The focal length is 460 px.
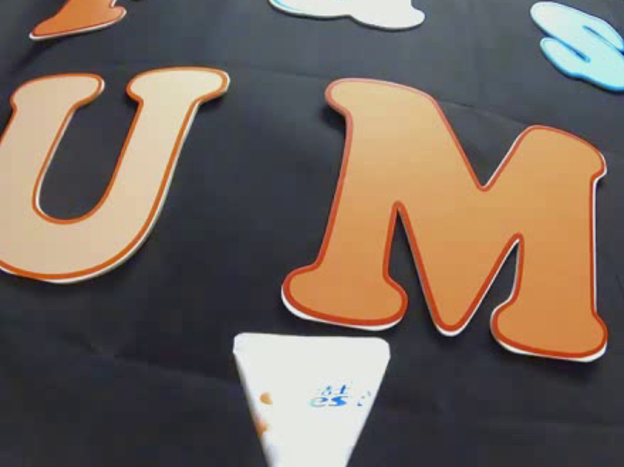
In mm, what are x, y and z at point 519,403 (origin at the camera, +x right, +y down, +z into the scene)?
(218, 193, 403)

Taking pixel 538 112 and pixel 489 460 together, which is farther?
pixel 538 112

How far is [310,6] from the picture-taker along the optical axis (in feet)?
2.078

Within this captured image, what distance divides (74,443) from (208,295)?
23.7cm

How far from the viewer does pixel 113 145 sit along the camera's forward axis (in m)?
0.522

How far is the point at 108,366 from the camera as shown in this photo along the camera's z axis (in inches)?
16.54

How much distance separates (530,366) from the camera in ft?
1.380

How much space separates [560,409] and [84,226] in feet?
1.866

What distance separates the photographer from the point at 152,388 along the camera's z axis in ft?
1.361

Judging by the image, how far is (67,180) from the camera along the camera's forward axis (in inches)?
19.72

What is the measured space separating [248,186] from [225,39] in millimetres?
291

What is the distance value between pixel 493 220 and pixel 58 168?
1.755 ft

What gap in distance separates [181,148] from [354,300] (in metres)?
0.285

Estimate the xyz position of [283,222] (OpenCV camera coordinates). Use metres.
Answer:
(-0.030, -0.014, 0.488)

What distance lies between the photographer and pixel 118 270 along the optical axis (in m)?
0.460

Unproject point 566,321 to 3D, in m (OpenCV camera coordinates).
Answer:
(0.289, 0.104, 0.447)

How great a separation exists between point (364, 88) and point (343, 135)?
0.088 m

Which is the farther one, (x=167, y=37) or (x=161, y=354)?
(x=167, y=37)

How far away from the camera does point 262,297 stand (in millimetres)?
456

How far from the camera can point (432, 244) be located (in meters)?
0.483

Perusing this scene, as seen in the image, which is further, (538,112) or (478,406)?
(538,112)
